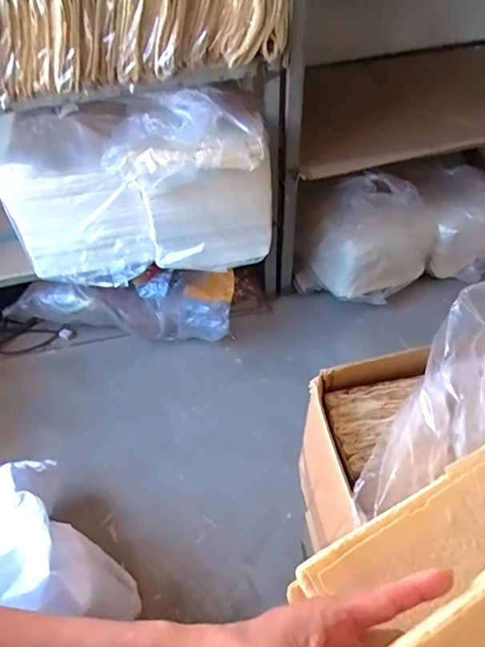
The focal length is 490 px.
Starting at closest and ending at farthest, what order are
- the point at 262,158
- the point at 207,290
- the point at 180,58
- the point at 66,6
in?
the point at 66,6 < the point at 180,58 < the point at 262,158 < the point at 207,290

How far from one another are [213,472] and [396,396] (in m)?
1.08

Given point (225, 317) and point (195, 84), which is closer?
point (195, 84)

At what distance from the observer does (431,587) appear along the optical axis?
280 mm

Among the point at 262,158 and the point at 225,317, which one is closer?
the point at 262,158

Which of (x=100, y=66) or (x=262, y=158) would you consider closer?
(x=100, y=66)

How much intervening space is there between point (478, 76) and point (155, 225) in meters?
1.35

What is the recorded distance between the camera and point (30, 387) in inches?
61.18

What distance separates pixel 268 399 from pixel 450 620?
50.04 inches

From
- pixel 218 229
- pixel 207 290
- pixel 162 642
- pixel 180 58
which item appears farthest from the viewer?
pixel 207 290

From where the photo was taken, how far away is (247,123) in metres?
1.11

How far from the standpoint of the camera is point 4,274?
1305 mm

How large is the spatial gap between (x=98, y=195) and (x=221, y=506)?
3.140 ft

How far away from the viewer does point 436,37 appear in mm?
1748

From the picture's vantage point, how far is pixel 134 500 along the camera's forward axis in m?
1.51

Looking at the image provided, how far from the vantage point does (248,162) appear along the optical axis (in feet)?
3.83

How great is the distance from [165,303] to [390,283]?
30.55 inches

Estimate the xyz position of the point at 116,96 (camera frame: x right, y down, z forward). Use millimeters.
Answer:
(-279, -502, 1074)

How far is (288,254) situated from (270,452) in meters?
0.64

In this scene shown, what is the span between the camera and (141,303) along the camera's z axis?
5.088 feet

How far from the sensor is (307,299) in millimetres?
1706

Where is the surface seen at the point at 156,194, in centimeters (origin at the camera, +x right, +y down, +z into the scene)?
(-20.6, -30.8, 116.5)

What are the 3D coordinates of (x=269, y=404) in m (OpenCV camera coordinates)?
(0.084, 0.255, 1.527)
